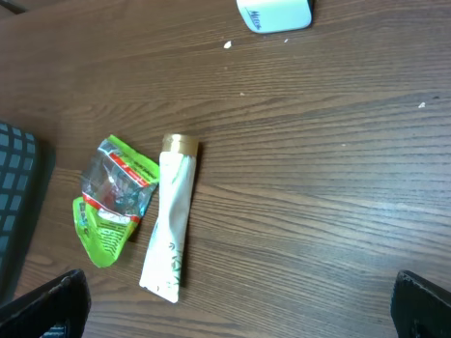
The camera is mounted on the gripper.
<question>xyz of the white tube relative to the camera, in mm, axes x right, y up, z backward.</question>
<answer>(-100, -133, -401)</answer>
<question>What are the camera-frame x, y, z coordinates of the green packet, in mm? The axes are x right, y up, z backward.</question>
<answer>(-174, -11, -459)</answer>
